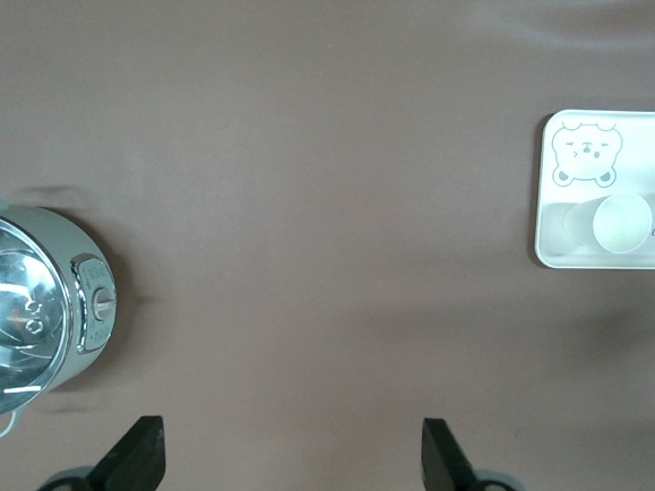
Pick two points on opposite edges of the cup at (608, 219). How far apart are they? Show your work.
Real size ≈ 7.0 cm
Edges: (608, 196), (608, 251)
Size in the image = 251 - 196 = 55 px
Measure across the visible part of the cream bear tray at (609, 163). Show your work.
Real size ≈ 22.1 cm
Edges: (606, 267), (609, 111)
Size in the image = √((609 - 606)² + (267 - 111)²) = 156 px
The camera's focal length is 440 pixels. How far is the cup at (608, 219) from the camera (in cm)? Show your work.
Depth = focal length × real size / size in the image = 440 × 7.0 / 55 = 56.0 cm
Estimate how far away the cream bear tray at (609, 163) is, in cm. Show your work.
Depth = focal length × real size / size in the image = 440 × 22.1 / 156 = 62.3 cm
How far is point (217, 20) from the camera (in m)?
0.58
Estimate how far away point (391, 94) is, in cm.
60.5
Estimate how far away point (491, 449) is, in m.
0.67
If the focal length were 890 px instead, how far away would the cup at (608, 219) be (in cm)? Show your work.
Depth = focal length × real size / size in the image = 890 × 7.0 / 55 = 113.3 cm
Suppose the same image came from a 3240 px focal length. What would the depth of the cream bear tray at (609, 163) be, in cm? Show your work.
Depth = focal length × real size / size in the image = 3240 × 22.1 / 156 = 459.0 cm
